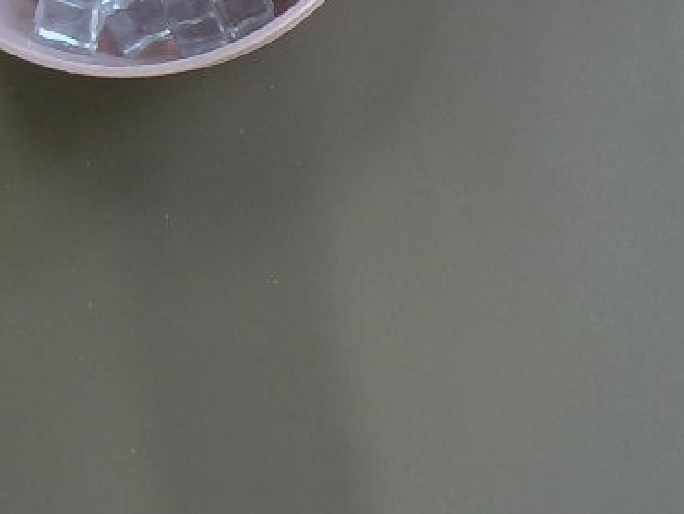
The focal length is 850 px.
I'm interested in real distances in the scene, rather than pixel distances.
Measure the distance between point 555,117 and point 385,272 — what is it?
0.336 ft

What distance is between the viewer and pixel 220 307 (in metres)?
0.39

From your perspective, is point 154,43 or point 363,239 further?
point 363,239

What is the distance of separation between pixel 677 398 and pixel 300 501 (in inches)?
6.88

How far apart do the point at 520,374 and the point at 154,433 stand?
0.17 m

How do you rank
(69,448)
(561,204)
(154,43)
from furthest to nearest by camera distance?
(69,448) → (561,204) → (154,43)

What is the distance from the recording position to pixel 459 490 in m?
0.39

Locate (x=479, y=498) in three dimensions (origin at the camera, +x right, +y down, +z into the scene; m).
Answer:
(0.062, 0.108, 0.387)

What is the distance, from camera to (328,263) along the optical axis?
15.23 inches

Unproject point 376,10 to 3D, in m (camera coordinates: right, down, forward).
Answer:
(0.015, -0.110, 0.376)

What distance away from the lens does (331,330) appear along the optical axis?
38.9 cm

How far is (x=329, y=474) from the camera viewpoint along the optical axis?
0.39 meters

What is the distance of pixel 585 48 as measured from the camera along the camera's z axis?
0.37 meters

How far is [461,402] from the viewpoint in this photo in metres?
0.39

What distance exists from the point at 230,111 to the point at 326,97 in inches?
1.74

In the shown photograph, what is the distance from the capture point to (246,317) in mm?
393

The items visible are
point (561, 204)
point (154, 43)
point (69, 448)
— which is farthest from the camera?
point (69, 448)

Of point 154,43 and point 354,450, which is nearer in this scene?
point 154,43

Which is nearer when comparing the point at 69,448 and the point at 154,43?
the point at 154,43

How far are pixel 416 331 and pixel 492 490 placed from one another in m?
0.08

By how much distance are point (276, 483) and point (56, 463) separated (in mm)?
103

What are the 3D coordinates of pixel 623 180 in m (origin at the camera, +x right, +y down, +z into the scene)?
(0.124, -0.034, 0.370)

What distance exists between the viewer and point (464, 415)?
0.39 m
